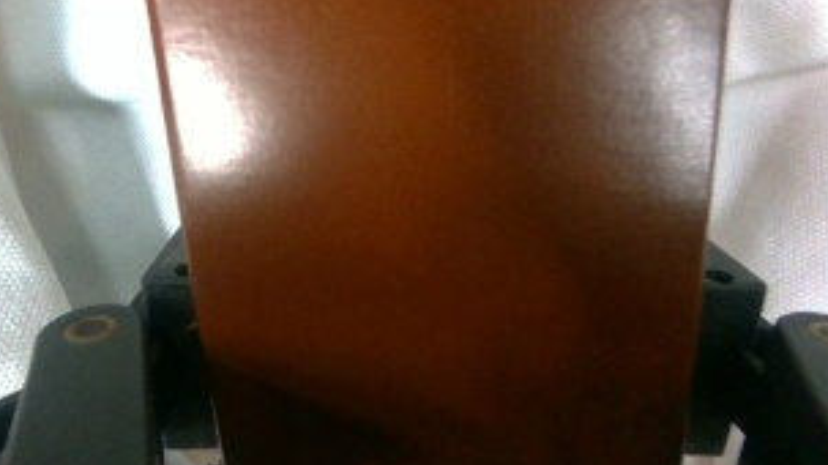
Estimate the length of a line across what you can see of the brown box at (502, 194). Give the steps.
Real span ~ 5.4 cm
Opposite edges: (178, 194), (709, 194)
Apparent span = 709 - 178 = 531 px
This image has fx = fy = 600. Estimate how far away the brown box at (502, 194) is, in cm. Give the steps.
Depth = focal length * real span / apparent span = 600 * 5.4 / 531 = 6.1 cm
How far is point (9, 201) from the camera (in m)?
0.094
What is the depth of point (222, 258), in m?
0.064
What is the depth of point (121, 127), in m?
0.120
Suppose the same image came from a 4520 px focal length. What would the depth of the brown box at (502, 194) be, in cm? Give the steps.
Depth = focal length * real span / apparent span = 4520 * 5.4 / 531 = 46.0 cm
